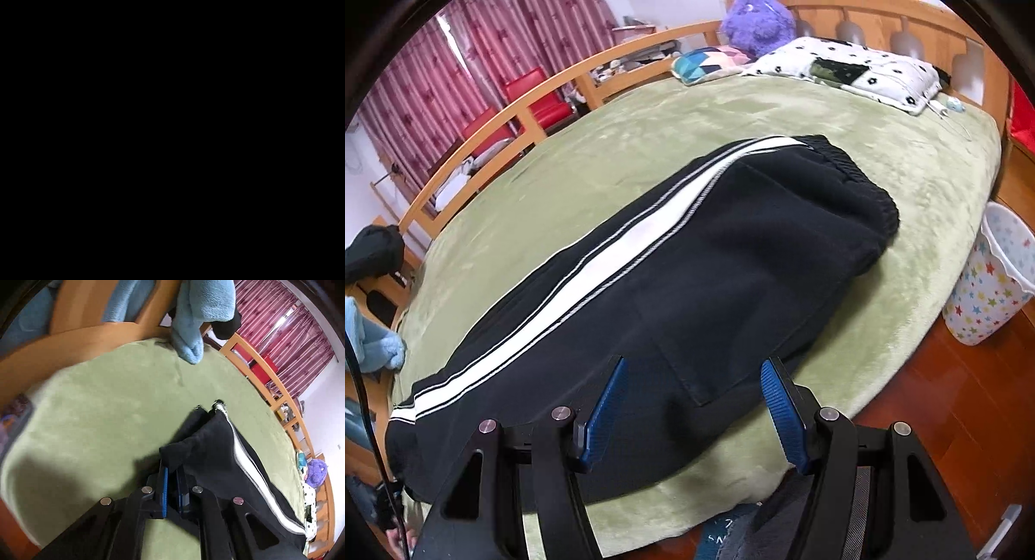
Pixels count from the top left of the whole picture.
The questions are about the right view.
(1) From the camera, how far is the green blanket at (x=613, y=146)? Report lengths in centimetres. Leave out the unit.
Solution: 54.5
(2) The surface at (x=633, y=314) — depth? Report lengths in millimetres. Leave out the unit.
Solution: 230
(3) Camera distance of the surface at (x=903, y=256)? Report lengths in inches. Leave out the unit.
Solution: 7.9
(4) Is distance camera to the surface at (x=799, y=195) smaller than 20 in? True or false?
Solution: true
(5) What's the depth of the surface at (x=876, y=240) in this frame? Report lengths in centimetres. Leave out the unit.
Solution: 16.7
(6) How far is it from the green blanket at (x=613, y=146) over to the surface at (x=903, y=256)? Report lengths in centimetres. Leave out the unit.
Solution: 61.7
